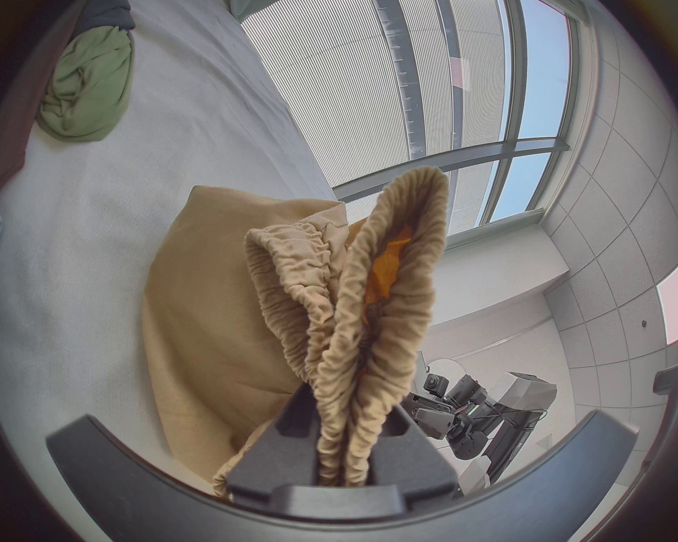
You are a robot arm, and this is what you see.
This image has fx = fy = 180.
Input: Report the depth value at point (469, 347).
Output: 7 feet or so.
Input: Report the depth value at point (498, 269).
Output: 6 feet or so.
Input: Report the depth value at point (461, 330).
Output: 7 feet or so.
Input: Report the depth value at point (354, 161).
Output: 4 feet or so.
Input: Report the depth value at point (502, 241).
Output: 6 feet or so.
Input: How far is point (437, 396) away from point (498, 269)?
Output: About 7 feet apart.
